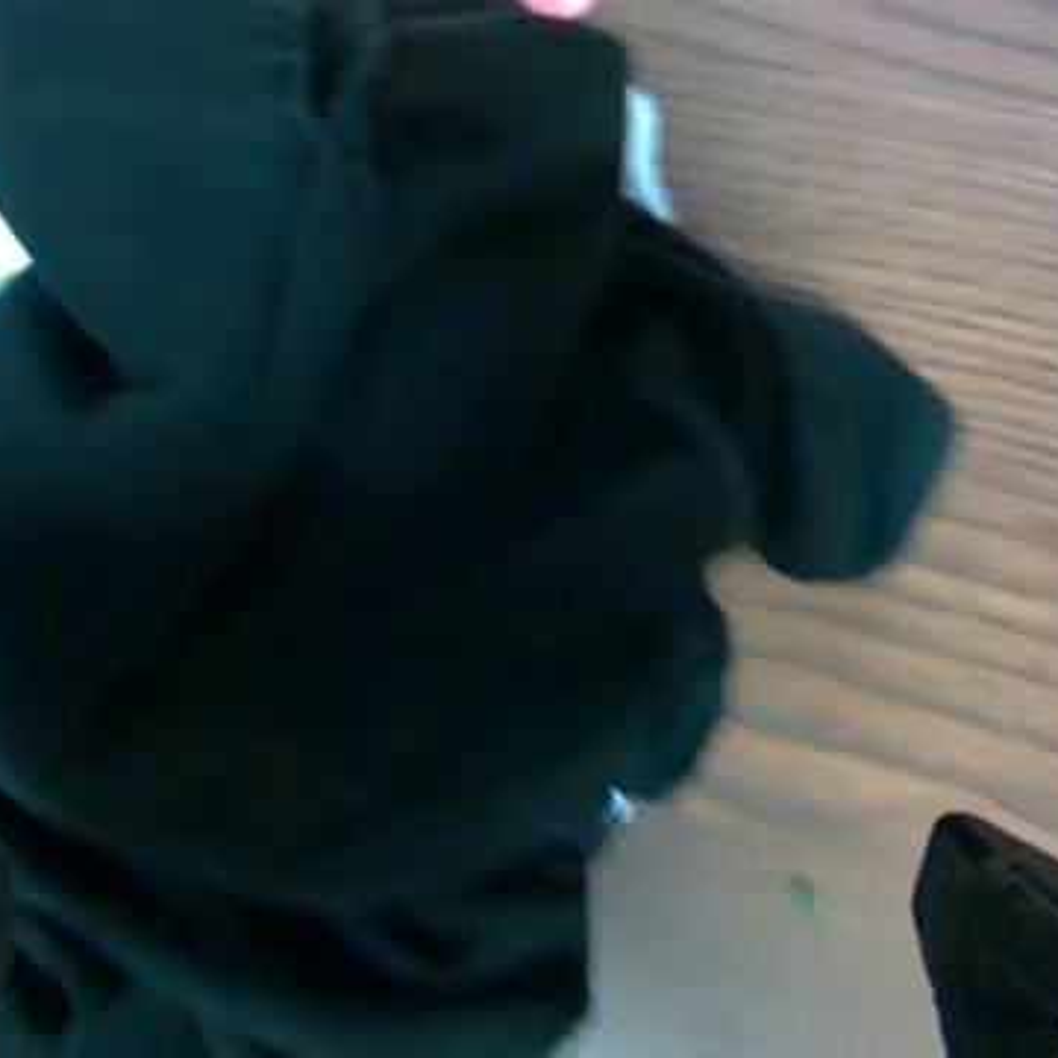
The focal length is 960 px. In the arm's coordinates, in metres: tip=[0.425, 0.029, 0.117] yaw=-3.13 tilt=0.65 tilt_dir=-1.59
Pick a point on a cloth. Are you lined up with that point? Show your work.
Cloth: pixel (245, 615)
Going straight down, the gripper lands at: (431, 803)
Gap right in the image ~ -0.032 m
Gap up in the image ~ 0.031 m
Image right, in the arm's axes = (cos(yaw), sin(yaw)) = (cos(-3.13), sin(-3.13)) = (-1.000, -0.012)
Image up, in the arm's axes = (-sin(yaw), cos(yaw)) = (0.012, -1.000)
Move = gap right * image right + gap up * image up = -0.032 * (-1.000, -0.012) + 0.031 * (0.012, -1.000) = (0.032, -0.031) m
Target = tip + move = (0.425, 0.029) + (0.032, -0.031) = (0.457, -0.002) m
Length of the move = sqrt(0.032**2 + (-0.031)**2) = 0.045 m
Lined up (within 0.02 m)? 0.045 >= 0.02, so no
